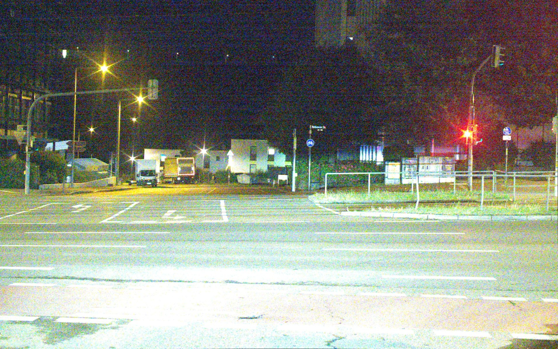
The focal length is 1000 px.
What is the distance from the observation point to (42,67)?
7433cm

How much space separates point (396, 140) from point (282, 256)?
47974 millimetres

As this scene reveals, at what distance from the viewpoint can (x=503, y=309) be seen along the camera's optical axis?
10.9 metres

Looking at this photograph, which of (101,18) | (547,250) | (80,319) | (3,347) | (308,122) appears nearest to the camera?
(3,347)

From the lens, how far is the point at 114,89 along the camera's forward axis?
5234 centimetres

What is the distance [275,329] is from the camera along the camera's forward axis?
9313 mm

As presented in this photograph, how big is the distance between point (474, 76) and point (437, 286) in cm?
4010

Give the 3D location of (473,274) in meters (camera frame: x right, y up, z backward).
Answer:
(2.77, -1.45, -14.04)

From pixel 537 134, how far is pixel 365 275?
50728mm

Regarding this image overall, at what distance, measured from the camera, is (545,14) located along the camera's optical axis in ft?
174

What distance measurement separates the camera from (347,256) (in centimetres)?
1612

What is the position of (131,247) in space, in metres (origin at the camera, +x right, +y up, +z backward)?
(-2.50, -1.31, -17.10)

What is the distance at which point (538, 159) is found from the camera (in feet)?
192

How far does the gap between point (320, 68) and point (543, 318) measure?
49338mm

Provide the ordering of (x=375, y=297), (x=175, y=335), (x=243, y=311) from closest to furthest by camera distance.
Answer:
(x=175, y=335) < (x=243, y=311) < (x=375, y=297)

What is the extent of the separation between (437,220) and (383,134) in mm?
35659

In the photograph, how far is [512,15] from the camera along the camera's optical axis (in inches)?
2108

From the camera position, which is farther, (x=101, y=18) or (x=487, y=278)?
(x=101, y=18)

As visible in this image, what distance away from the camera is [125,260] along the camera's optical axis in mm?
15004

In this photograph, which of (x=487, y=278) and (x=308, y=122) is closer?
(x=487, y=278)

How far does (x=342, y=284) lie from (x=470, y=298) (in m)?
1.79

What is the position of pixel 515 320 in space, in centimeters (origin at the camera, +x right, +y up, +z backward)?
(241, -150, -1007)

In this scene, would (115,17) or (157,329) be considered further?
(115,17)
